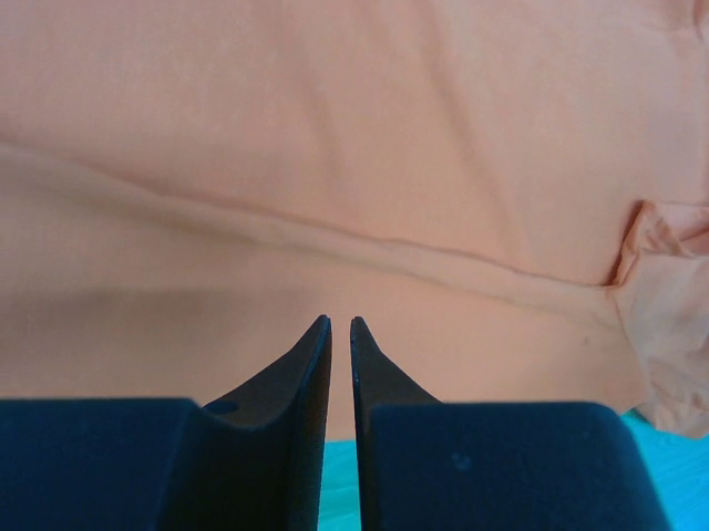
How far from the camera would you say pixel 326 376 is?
0.456ft

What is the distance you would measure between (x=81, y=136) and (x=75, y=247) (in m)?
0.04

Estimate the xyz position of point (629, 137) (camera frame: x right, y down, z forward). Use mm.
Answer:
(202, -99, 318)

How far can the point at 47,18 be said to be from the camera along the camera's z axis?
142 mm

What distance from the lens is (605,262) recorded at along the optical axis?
331 mm

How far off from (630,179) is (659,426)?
261mm

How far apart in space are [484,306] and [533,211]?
7.0cm

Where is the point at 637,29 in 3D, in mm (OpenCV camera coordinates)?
(196, -169, 300)

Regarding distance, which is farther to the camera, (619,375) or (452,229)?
(619,375)

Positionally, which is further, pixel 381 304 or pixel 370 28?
pixel 381 304

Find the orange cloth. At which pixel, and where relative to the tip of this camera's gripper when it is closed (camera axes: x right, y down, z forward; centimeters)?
(355, 133), offset (0.5, -8.4, 5.6)

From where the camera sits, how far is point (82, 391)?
16.6 cm

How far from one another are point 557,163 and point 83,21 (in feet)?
0.86

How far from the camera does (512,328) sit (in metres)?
0.29

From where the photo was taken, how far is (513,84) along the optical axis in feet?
0.82

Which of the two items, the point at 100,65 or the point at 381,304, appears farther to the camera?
the point at 381,304

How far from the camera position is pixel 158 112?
6.40 inches

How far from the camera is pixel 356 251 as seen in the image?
21.5 centimetres
